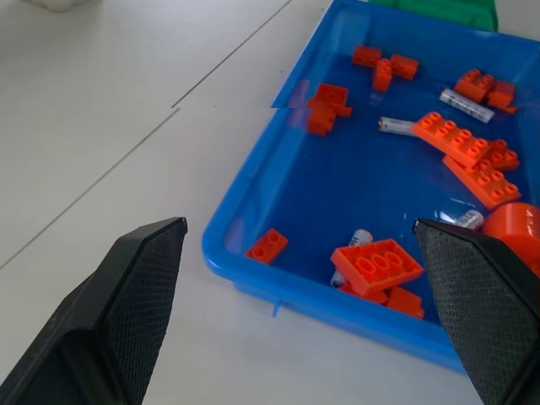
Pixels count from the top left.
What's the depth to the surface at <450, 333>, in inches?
3.2 inches
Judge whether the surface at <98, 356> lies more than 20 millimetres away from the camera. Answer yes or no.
yes
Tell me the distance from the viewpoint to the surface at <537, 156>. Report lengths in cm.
27.4 centimetres
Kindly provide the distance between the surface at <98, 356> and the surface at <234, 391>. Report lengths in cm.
13.6 centimetres
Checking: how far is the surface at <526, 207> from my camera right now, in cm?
22.2 centimetres
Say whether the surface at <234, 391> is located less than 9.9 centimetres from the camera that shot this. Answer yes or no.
no
